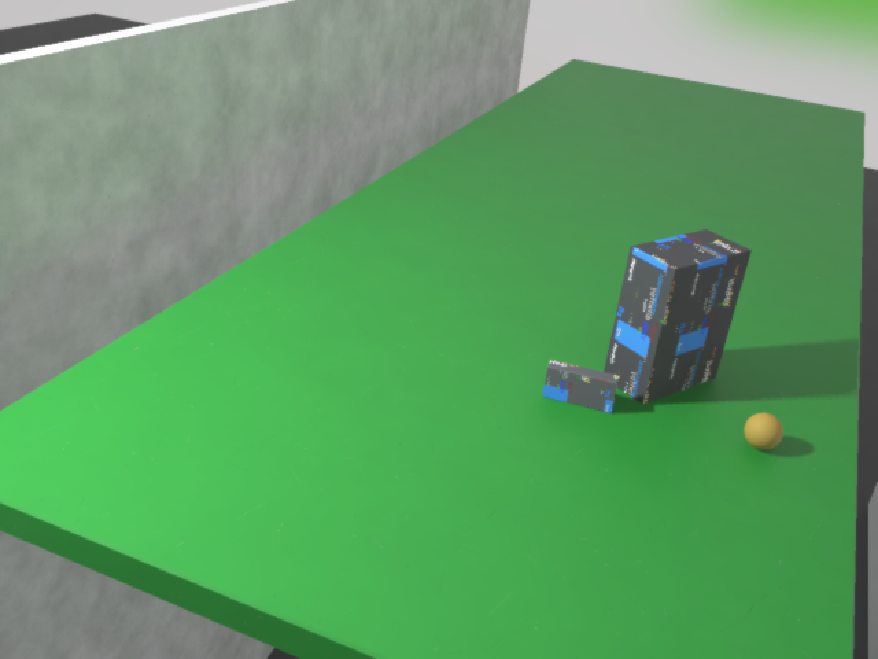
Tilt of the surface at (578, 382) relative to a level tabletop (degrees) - 89°
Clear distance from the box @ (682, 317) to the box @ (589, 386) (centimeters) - 2.5 centimetres
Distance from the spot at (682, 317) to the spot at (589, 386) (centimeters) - 9.7 centimetres
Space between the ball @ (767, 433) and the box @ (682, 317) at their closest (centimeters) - 7.5 centimetres
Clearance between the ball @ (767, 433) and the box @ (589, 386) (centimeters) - 10.8 centimetres
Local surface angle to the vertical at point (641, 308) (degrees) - 0°
